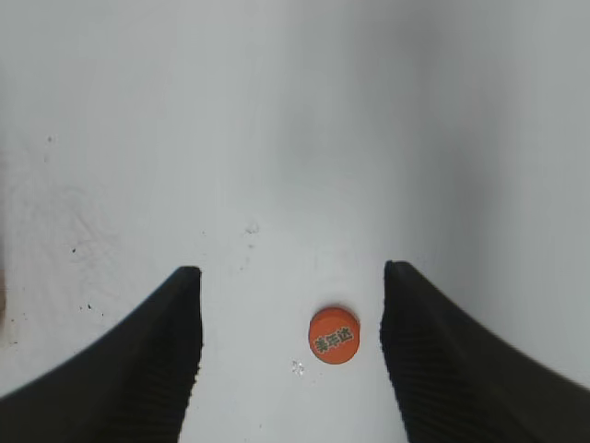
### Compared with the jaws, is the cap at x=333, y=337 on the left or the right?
Should be right.

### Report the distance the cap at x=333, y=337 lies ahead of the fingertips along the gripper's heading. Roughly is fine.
100 millimetres more.

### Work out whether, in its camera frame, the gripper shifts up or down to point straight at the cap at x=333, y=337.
Down, toward the cap at x=333, y=337.

